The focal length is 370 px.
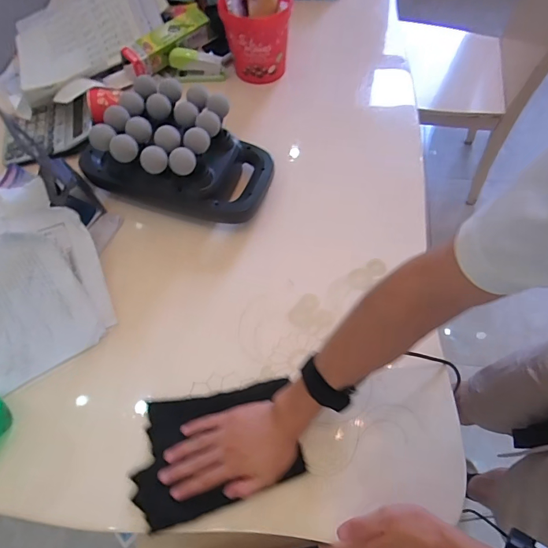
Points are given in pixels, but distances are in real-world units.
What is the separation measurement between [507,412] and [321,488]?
1.332ft

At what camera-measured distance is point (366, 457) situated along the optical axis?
0.445 m

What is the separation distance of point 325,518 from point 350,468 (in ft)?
0.202

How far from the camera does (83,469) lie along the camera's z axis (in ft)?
1.466

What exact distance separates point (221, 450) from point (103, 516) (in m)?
0.154

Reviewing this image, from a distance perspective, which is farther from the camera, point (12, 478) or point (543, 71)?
point (543, 71)

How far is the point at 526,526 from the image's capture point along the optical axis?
0.582 metres

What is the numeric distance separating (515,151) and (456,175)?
33.1 centimetres

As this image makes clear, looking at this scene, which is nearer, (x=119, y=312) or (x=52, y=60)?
(x=119, y=312)

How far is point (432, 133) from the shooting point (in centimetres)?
156.5

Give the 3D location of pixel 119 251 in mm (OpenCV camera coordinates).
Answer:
(-239, -32, 585)

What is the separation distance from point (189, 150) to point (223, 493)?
44.1 centimetres

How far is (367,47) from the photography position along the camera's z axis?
117.4cm

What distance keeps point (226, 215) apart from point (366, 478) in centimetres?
41.0

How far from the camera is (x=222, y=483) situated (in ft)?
1.377

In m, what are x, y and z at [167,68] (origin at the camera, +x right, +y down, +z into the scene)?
(-0.216, -0.412, 0.785)

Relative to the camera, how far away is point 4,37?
4.588 feet

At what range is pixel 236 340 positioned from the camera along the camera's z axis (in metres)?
0.537

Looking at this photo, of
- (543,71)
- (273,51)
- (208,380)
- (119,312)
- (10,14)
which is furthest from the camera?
(10,14)

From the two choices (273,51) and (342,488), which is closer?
(342,488)

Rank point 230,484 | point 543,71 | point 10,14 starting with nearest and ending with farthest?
point 230,484 → point 543,71 → point 10,14

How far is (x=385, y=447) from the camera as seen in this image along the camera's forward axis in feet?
1.473

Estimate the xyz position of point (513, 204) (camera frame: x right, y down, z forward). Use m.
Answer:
(0.149, -0.042, 0.235)
